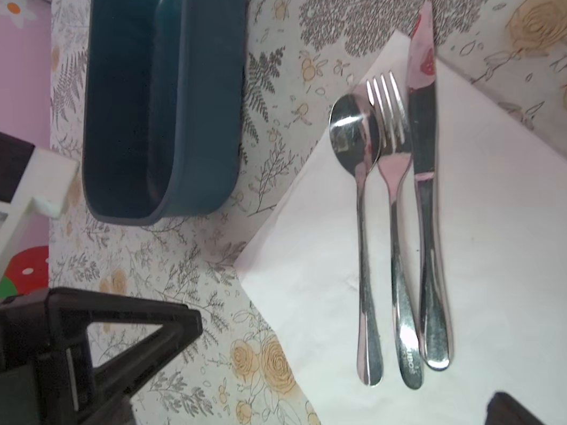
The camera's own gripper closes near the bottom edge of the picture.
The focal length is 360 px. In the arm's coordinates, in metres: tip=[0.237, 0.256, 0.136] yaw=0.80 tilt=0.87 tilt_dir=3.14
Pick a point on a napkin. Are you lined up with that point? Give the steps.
Napkin: at (525, 260)
Spot straight below the gripper: (452, 335)
Offset right in the image ≈ 0.035 m
Offset up in the image ≈ 0.037 m
Image right, in the arm's axes = (cos(yaw), sin(yaw)) = (cos(0.80), sin(0.80)) = (0.697, 0.717)
Image up, in the arm's axes = (-sin(yaw), cos(yaw)) = (-0.717, 0.697)
Move = offset right · image right + offset up · image up = 0.035 · (0.697, 0.717) + 0.037 · (-0.717, 0.697) = (-0.002, 0.051) m
New position = tip + move = (0.237, 0.256) + (-0.002, 0.051) = (0.235, 0.307) m
Length of the move = √((-0.002)² + 0.051²) = 0.051 m
Lined up (within 0.02 m)? 0.051 ≥ 0.02, so no
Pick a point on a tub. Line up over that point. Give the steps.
Tub: at (160, 65)
Spot straight below the gripper: (452, 335)
Offset right in the image ≈ -0.280 m
Offset up in the image ≈ 0.225 m
Image right, in the arm's axes = (cos(yaw), sin(yaw)) = (cos(0.80), sin(0.80)) = (0.697, 0.717)
Image up, in the arm's axes = (-sin(yaw), cos(yaw)) = (-0.717, 0.697)
Move = offset right · image right + offset up · image up = -0.280 · (0.697, 0.717) + 0.225 · (-0.717, 0.697) = (-0.356, -0.044) m
New position = tip + move = (0.237, 0.256) + (-0.356, -0.044) = (-0.119, 0.212) m
Length of the move = √((-0.356)² + (-0.044)²) = 0.359 m
Lined up before the move (within 0.02 m)? 0.359 ≥ 0.02, so no
